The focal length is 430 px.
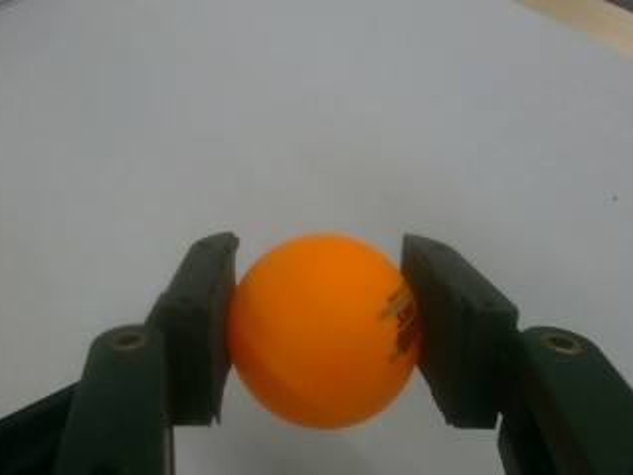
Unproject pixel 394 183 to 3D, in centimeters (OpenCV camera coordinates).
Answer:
(3.7, -2.6, 21.1)

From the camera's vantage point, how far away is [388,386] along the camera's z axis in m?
0.077

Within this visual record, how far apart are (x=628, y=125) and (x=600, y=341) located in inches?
5.32

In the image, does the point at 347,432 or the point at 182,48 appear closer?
the point at 347,432

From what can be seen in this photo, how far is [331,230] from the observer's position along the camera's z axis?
7.61 inches

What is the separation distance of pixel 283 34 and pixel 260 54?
25 mm

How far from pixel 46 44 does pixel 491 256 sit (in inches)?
10.80

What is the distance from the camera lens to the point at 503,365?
0.238 feet

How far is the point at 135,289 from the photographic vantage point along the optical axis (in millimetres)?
169

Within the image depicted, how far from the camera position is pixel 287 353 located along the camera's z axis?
0.243 feet

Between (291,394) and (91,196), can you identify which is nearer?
(291,394)

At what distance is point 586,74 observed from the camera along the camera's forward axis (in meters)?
0.268

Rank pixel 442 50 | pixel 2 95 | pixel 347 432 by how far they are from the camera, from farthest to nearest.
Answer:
pixel 442 50
pixel 2 95
pixel 347 432

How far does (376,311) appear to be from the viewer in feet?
0.253

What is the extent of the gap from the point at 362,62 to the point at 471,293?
0.215m

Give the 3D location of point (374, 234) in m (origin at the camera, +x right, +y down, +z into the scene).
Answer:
(0.025, -0.001, 0.194)

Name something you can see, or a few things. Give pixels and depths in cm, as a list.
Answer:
- orange ball (321, 329): 7.4 cm

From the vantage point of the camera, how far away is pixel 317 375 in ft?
0.240
